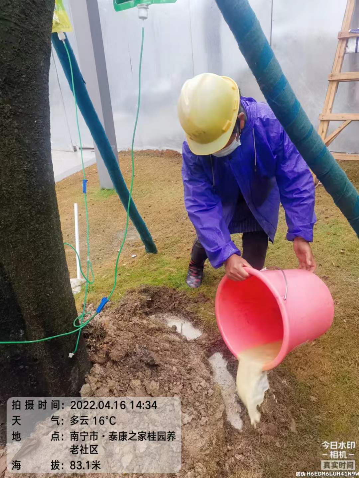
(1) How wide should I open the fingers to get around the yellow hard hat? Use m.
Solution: That'd be about 0.24 m.
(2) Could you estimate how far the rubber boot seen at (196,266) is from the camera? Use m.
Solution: It's roughly 2.05 m from the lens.
